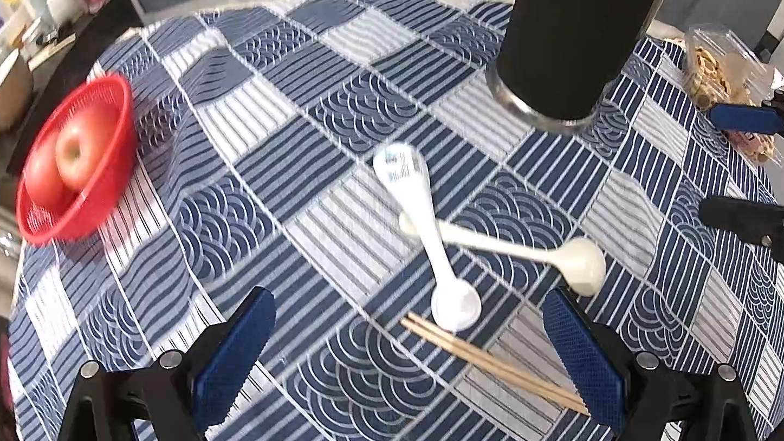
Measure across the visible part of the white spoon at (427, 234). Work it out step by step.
Actual size ≈ 13.2 cm
Edges: (391, 145), (465, 328)
Size in pixels = √((465 - 391)² + (328 - 145)²) = 197 px
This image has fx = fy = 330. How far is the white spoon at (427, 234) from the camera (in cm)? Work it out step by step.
Distance = focal length · actual size / size in pixels = 330 · 13.2 / 197 = 22.1 cm
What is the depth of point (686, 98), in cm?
31.0
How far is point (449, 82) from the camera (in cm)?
28.7
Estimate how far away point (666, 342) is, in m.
0.186
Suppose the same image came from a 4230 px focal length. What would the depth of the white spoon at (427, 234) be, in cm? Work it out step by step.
Distance = focal length · actual size / size in pixels = 4230 · 13.2 / 197 = 283.4 cm
